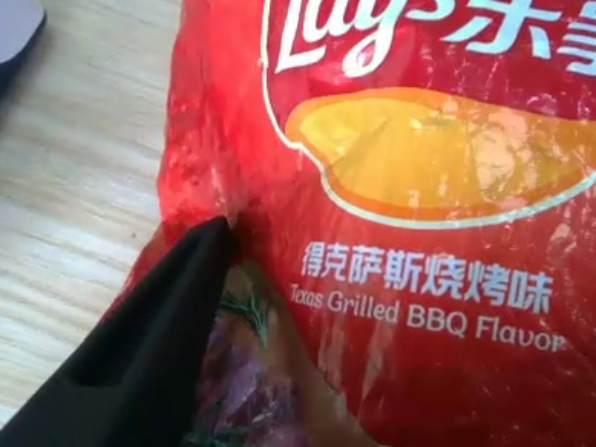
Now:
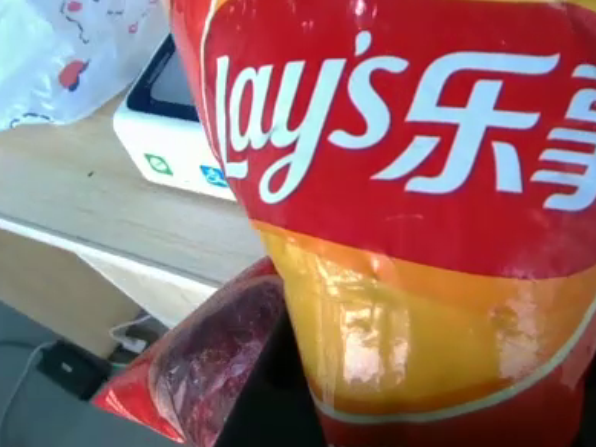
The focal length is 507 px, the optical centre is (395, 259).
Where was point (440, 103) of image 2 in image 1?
moved
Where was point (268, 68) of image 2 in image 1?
moved
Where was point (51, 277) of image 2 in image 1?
out of view
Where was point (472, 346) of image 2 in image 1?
moved
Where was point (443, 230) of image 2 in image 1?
moved
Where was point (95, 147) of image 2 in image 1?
out of view
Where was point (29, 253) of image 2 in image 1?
out of view
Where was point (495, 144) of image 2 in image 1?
moved
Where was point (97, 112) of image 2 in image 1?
out of view
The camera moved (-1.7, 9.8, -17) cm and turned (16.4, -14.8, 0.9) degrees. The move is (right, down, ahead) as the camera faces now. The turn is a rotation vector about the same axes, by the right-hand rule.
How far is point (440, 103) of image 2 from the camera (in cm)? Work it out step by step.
Same point in image 1: it moved, so can't triangulate
Depth ~ 6.0 cm
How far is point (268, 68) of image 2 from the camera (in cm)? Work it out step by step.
Same point in image 1: it moved, so can't triangulate
Depth ~ 6.5 cm
